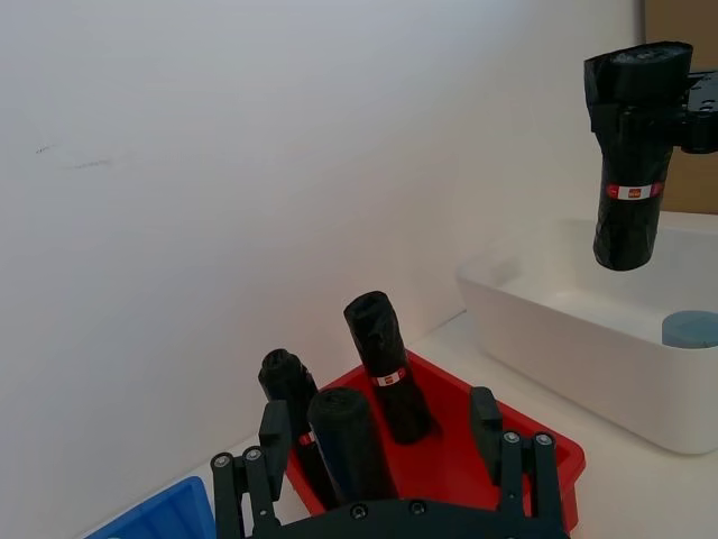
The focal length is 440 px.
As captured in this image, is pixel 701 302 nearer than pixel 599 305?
Yes

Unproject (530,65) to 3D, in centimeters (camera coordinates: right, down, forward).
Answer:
(25.0, -29.3, 65.2)

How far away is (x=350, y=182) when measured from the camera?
0.544m

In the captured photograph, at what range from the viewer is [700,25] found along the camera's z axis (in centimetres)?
66.2

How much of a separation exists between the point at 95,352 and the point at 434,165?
45.6 cm

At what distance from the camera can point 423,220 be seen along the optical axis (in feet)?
1.992

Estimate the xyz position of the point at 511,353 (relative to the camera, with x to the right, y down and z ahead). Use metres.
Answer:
(0.170, 0.102, 0.500)

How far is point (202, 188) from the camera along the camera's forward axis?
46.3cm

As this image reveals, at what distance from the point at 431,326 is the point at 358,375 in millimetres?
202

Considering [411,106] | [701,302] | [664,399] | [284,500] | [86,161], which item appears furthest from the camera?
[411,106]

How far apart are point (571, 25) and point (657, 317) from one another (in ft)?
1.516

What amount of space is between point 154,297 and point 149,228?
7.1 cm

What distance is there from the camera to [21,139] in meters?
0.384

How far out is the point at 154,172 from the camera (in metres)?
0.438

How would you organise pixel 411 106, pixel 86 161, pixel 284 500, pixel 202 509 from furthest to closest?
pixel 411 106 → pixel 284 500 → pixel 86 161 → pixel 202 509

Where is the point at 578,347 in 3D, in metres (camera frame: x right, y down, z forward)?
(0.194, 0.075, 0.392)

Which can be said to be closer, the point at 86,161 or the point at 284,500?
the point at 86,161

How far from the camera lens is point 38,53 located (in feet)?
1.248

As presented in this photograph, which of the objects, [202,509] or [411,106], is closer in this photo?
[202,509]

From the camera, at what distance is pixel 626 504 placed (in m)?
0.336

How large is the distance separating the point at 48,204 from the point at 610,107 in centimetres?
46.5

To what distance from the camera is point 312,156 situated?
1.690 ft

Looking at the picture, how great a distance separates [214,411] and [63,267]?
0.733 ft
